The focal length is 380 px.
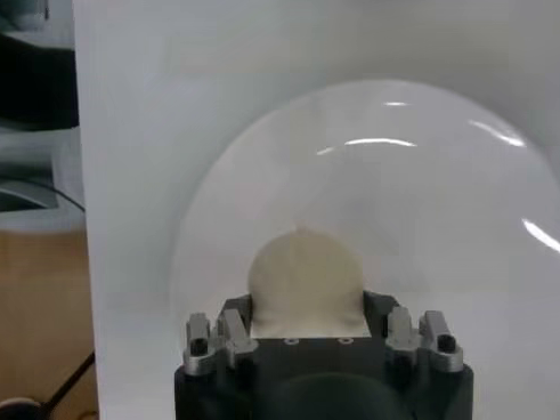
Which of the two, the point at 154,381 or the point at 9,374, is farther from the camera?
the point at 9,374

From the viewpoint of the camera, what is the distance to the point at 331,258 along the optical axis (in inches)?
8.88

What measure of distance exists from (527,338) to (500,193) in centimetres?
11.5

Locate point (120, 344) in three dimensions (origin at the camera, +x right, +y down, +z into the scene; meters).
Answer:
(-0.128, 0.108, 0.303)

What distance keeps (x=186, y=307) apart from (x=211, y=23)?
22.8 cm

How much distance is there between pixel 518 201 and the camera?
0.920 ft

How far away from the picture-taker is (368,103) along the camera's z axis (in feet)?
0.918

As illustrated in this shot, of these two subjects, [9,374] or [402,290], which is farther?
[9,374]

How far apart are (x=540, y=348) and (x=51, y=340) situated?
113.2 centimetres

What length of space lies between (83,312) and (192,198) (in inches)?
35.23

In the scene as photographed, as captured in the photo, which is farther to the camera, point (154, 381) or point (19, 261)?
point (19, 261)

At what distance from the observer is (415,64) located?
11.94 inches

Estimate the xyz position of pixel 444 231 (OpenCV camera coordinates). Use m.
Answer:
(0.129, 0.017, 0.290)

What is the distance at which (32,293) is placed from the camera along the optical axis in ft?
3.373

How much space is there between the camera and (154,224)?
306 millimetres

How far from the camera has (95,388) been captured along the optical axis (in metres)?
1.015

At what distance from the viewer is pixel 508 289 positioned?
28.5 cm
